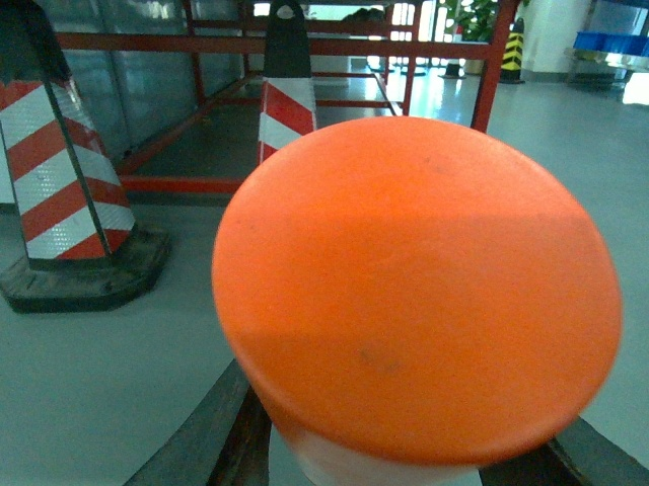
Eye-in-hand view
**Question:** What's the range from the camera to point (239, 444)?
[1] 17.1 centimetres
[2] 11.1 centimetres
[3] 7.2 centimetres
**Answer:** 3

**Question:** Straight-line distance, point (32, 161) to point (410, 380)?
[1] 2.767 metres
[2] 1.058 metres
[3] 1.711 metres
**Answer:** 2

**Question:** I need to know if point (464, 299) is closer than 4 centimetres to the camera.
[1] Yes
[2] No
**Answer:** 2

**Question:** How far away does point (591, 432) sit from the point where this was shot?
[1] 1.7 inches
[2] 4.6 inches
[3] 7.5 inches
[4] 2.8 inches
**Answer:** 4

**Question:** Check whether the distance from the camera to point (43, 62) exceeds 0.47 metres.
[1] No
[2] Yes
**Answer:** 2

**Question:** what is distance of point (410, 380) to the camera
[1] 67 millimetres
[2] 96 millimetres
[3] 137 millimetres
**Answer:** 1

